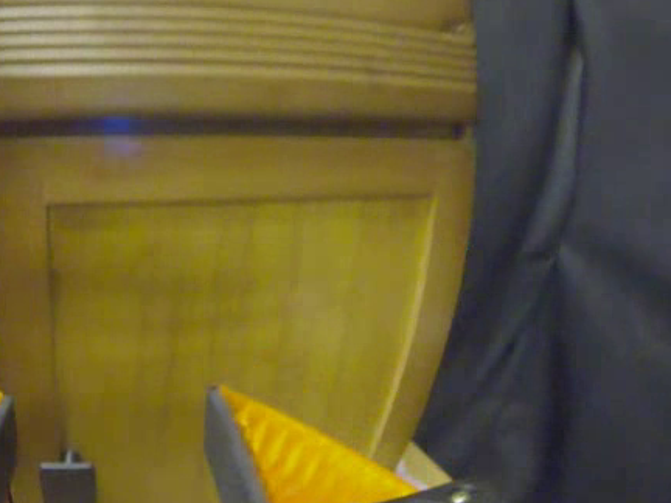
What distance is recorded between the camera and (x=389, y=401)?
0.307 metres

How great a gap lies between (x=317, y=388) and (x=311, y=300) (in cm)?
6.4

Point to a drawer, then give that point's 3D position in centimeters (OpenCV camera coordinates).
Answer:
(42,11), at (-11.2, -11.4, 15.4)

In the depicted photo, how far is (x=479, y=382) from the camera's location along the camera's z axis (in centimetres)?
98.5

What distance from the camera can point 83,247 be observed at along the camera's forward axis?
190 millimetres

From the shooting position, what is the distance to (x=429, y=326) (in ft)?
0.983

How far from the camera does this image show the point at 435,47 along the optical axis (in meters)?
0.262

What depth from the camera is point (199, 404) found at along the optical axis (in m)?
0.243

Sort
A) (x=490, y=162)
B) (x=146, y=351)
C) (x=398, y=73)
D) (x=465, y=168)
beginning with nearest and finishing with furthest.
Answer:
(x=146, y=351)
(x=398, y=73)
(x=465, y=168)
(x=490, y=162)

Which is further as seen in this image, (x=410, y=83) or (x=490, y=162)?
(x=490, y=162)

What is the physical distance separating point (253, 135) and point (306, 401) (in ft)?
0.549

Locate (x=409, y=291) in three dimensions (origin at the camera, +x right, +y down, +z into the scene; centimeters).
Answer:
(4.4, 2.5, 28.4)

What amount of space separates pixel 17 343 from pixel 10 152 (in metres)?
0.101

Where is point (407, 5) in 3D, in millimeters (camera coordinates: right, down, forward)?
(54, -148, 249)

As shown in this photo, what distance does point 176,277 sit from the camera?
0.215m

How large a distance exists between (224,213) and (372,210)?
7.9 cm

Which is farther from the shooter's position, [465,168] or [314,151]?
[465,168]

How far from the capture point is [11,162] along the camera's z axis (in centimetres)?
16.5
